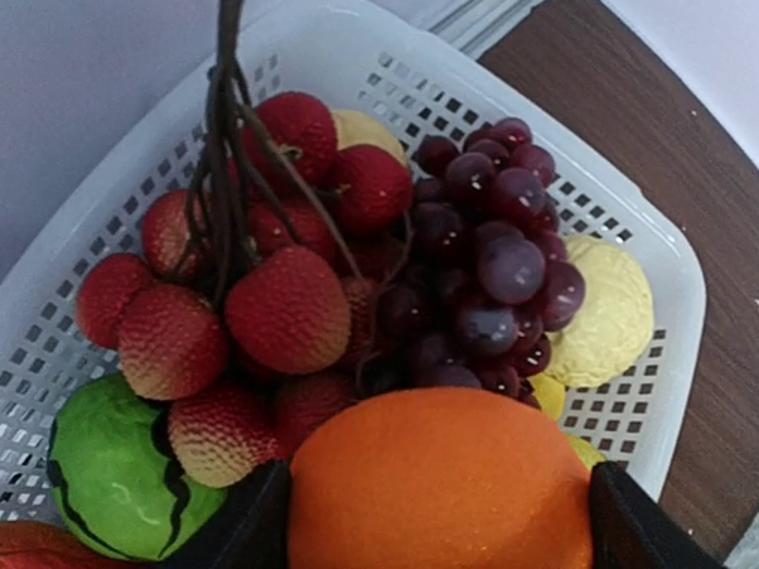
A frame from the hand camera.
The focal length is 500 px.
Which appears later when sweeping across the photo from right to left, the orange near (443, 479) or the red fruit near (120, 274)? The red fruit
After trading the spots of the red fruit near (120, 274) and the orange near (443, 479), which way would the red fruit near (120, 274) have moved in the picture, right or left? Right
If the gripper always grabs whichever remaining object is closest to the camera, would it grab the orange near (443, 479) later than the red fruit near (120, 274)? No
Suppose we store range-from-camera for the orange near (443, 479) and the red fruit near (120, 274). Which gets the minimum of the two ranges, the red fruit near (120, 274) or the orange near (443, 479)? The orange
